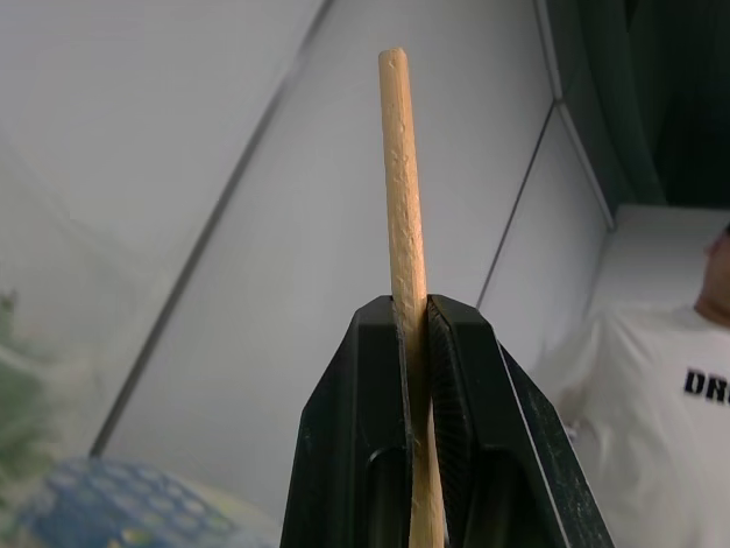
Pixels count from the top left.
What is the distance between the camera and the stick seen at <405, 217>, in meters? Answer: 0.098
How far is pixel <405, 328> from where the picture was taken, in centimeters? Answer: 9.1
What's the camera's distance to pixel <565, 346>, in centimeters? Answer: 97.9
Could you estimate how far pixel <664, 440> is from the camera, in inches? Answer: 31.7
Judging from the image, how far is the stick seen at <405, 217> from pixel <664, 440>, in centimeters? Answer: 93.0
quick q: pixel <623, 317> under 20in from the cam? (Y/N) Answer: N
